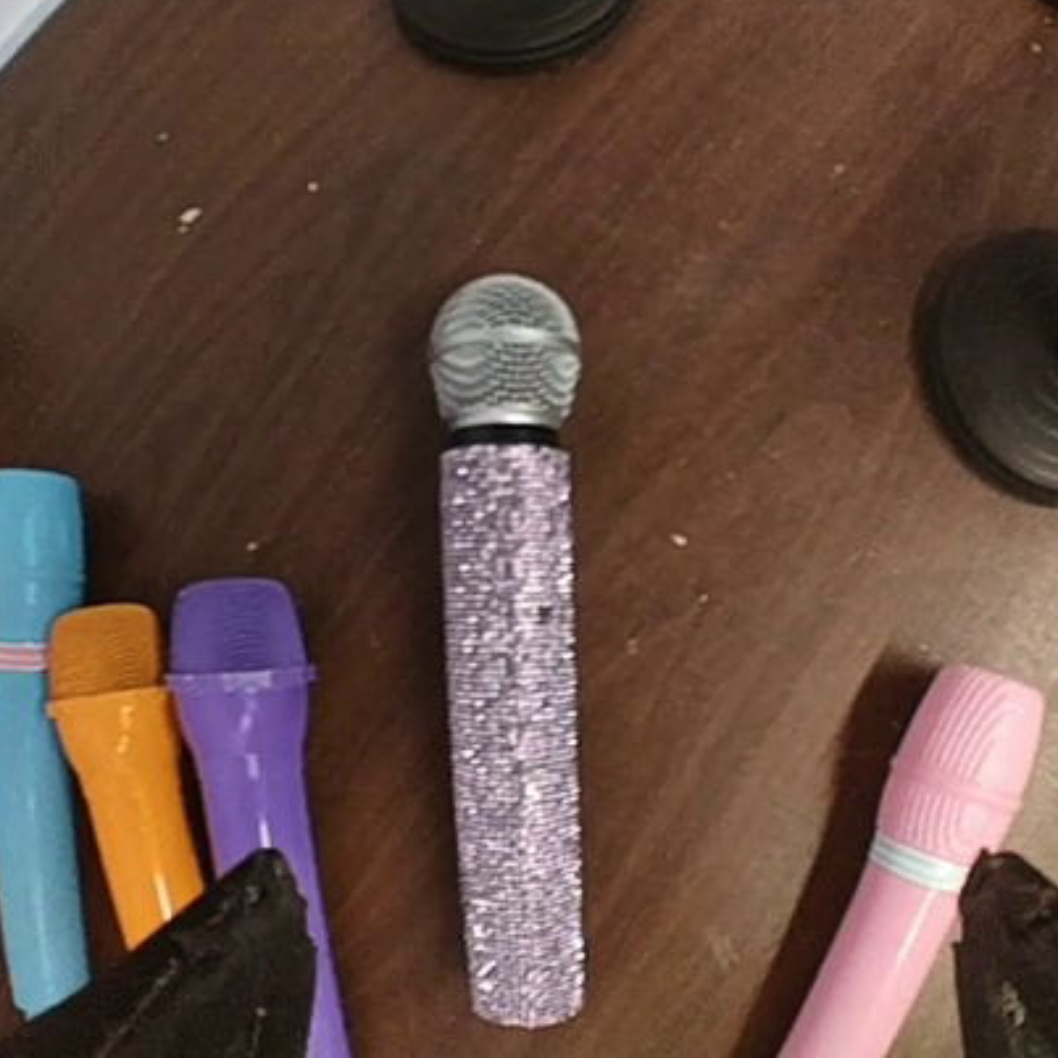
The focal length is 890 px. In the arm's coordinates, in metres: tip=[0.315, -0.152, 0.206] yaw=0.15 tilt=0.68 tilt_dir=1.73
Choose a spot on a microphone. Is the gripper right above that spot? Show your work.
Microphone: at (506, 335)
Going straight down, the gripper lands at: (638, 765)
Offset right in the image ≈ -0.040 m
Offset up in the image ≈ 0.130 m
Image right, in the arm's axes = (cos(yaw), sin(yaw)) = (cos(0.15), sin(0.15)) = (0.989, 0.149)
Image up, in the arm's axes = (-sin(yaw), cos(yaw)) = (-0.149, 0.989)
Move = offset right · image right + offset up · image up = -0.040 · (0.989, 0.149) + 0.130 · (-0.149, 0.989) = (-0.059, 0.123) m
Goal = tip + move = (0.315, -0.152) + (-0.059, 0.123) = (0.256, -0.029) m
Length of the move = √((-0.059)² + 0.123²) = 0.136 m
Lined up (within 0.02 m)? 0.136 ≥ 0.02, so no
